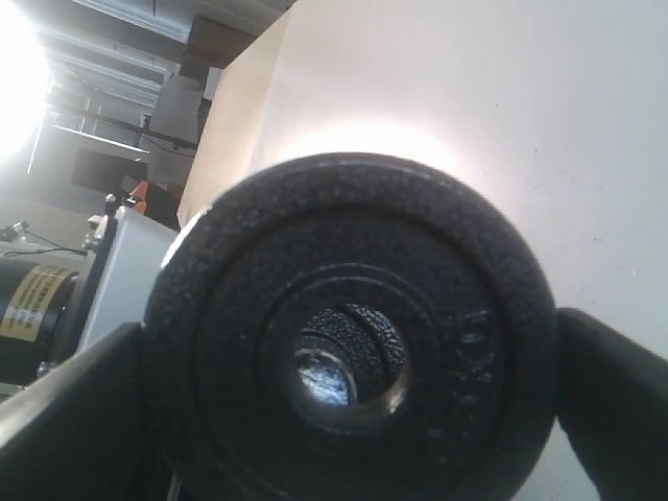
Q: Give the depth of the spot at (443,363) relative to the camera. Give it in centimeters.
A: 9.6 cm
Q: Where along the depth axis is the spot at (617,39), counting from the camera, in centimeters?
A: 26.2 cm
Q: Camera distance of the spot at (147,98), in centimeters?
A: 407.4 cm
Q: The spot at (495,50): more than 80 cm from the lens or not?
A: no
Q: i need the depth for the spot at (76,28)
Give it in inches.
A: 141.0 in
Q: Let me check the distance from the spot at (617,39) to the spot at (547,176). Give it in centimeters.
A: 7.5 cm
